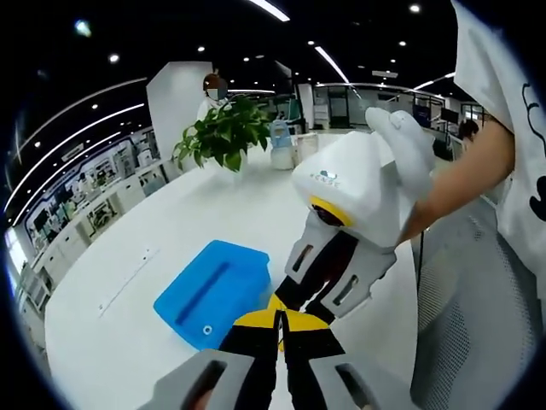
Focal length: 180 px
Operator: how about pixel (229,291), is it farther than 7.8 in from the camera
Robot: yes
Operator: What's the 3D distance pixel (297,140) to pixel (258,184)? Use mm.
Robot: approximately 224 mm
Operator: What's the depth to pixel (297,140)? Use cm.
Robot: approximately 63.9 cm
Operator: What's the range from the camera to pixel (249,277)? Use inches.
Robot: approximately 11.6 in
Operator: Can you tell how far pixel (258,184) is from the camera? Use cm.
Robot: approximately 63.7 cm
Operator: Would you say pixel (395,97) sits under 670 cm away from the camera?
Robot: yes
